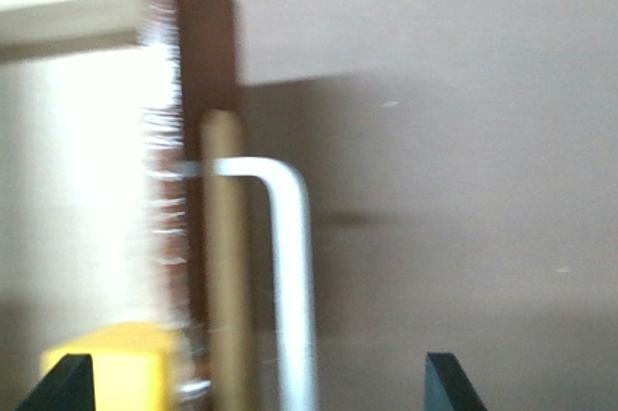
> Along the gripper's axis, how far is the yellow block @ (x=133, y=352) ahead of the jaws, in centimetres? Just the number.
4.9
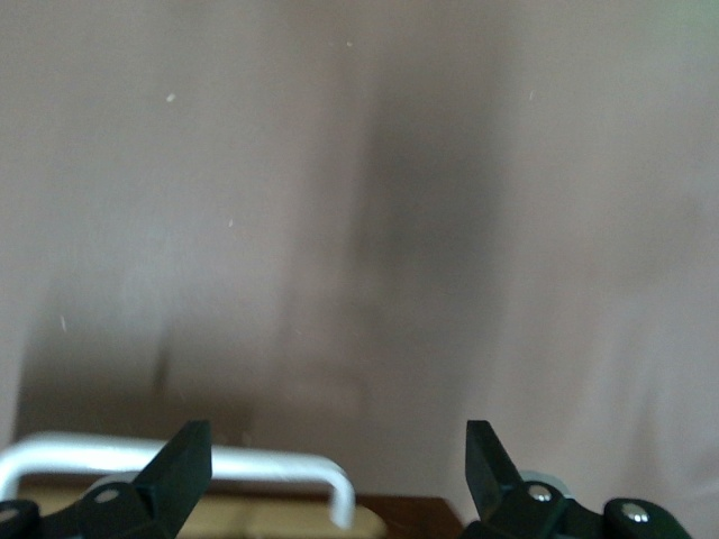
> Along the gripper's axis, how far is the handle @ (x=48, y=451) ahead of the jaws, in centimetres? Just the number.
3.9
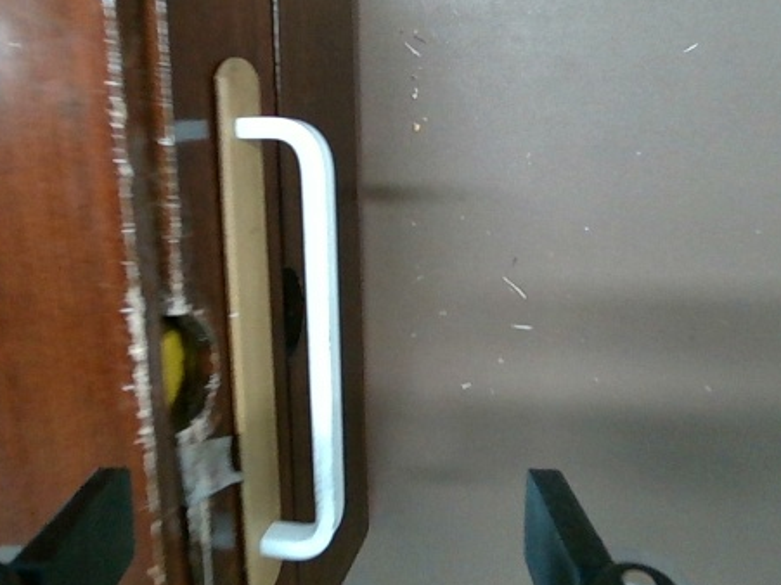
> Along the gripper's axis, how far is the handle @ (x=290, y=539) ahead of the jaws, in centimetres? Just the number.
7.7
